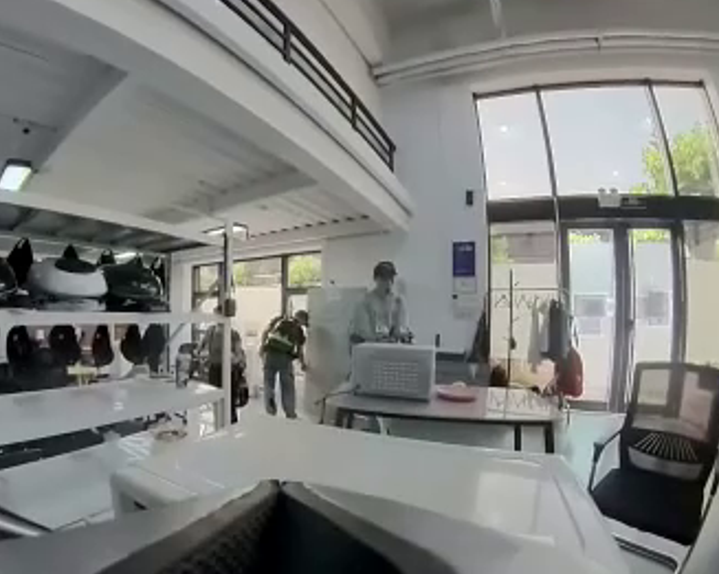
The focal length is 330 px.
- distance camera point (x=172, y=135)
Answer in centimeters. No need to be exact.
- 239 centimeters.
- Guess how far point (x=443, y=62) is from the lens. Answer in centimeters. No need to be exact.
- 449 centimeters.
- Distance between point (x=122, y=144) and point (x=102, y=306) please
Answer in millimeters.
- 2006 millimeters.
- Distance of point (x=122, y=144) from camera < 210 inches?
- Yes.
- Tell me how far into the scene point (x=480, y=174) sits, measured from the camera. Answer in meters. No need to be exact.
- 4.55 meters.
